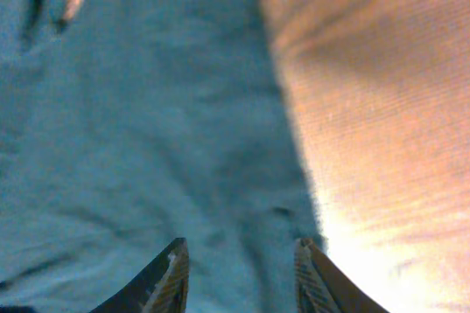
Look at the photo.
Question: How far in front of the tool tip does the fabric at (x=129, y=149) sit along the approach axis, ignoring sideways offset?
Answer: 157 millimetres

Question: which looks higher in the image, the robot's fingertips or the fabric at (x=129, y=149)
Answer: the fabric at (x=129, y=149)

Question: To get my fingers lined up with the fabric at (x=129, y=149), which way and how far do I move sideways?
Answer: 98 millimetres to the left

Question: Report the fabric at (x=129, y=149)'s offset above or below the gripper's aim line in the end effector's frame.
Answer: 27 millimetres down

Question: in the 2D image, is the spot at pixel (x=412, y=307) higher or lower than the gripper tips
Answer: lower

